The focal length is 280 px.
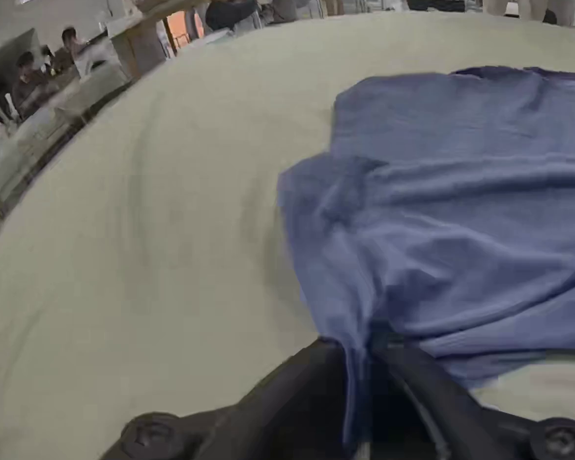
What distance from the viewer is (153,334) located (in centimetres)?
15.6

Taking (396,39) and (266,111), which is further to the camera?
(396,39)

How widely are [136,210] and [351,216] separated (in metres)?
0.20

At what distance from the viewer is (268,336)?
134mm

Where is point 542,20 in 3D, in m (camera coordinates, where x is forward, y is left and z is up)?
(0.645, -1.117, 0.989)

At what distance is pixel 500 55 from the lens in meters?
0.28

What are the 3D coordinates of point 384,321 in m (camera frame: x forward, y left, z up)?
(0.110, -0.039, -0.039)

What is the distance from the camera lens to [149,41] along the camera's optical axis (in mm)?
1875

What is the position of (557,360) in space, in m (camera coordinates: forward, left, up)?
(0.075, -0.113, -0.064)

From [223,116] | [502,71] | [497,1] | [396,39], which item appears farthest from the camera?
[497,1]

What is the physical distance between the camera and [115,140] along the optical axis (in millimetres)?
420

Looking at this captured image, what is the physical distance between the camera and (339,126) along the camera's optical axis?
227mm

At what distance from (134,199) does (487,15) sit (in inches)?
36.98

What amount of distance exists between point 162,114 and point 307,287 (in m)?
0.41

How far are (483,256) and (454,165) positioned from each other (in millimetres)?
64

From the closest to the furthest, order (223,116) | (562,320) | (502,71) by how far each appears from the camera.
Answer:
(562,320), (502,71), (223,116)

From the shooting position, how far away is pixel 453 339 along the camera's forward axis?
9.9 centimetres

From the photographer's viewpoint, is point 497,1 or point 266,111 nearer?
point 266,111

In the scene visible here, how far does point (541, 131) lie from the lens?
5.87 inches

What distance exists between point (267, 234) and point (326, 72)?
27.1cm

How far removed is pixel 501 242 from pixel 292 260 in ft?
0.37

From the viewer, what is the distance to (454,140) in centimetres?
17.5

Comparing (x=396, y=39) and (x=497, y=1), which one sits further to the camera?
(x=497, y=1)
